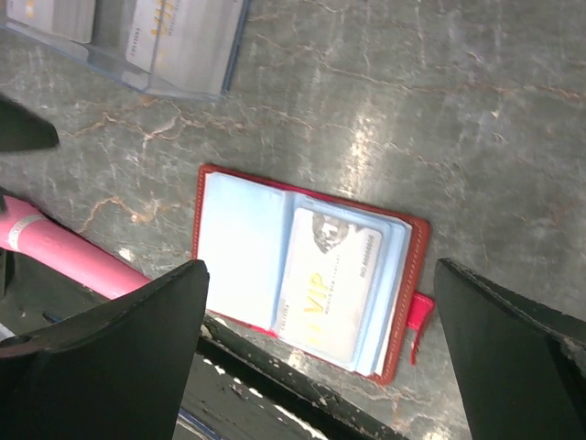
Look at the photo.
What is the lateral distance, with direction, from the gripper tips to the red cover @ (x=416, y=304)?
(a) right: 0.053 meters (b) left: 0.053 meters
(a)
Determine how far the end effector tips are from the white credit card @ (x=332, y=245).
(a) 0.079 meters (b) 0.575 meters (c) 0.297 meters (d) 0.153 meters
(a)
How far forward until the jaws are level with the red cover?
0.023 meters
